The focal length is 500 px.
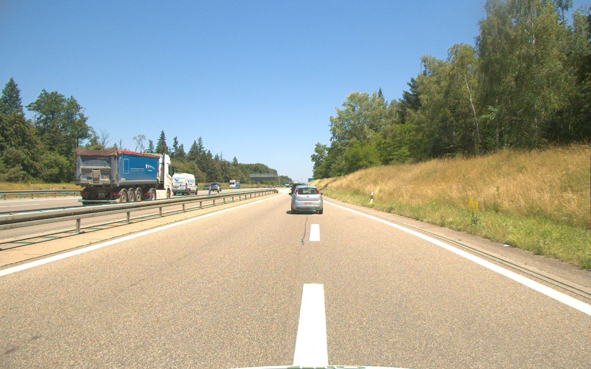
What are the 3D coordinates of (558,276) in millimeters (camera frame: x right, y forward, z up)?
(4446, 8545, -1564)

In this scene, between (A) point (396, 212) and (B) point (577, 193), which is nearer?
(B) point (577, 193)

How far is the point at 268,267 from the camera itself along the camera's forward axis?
9.39 meters

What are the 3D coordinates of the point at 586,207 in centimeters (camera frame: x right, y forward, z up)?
(773, 1342, -66)

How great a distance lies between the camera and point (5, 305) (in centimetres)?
628

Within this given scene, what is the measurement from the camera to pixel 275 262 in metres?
9.96

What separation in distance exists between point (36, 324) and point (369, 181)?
46.7m

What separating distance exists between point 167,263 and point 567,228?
400 inches

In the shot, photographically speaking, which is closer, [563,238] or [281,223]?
[563,238]

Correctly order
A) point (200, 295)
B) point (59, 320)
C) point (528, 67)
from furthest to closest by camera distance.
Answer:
1. point (528, 67)
2. point (200, 295)
3. point (59, 320)

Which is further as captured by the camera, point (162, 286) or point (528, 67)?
point (528, 67)

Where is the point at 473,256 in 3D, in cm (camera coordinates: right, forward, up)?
(384, 1101, -158)

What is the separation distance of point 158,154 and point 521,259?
3165 centimetres

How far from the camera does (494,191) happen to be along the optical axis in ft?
64.3

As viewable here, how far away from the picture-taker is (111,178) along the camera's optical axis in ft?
93.0

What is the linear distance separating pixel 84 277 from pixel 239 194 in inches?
1407

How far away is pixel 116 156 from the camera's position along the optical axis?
2893 cm

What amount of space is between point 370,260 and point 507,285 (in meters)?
3.07

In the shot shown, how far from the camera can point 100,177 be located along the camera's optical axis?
1106 inches

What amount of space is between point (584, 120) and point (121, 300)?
31.8m

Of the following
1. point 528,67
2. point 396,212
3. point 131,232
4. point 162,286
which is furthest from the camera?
point 528,67

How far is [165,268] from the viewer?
359 inches

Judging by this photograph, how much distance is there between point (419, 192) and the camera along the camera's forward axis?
30720mm
